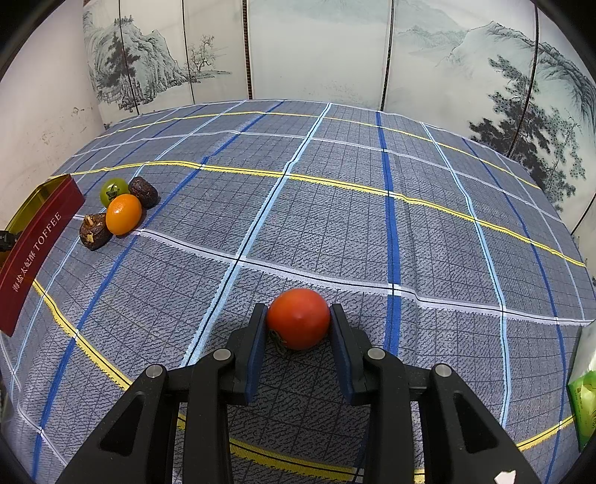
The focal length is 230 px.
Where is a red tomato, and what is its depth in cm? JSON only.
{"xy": [298, 315], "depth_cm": 10.0}
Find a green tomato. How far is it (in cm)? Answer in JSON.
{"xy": [113, 190], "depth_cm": 17.8}
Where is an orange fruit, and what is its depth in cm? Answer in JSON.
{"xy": [123, 214], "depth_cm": 15.7}
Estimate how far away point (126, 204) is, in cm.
15.9
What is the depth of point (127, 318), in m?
0.12
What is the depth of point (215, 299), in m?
0.13
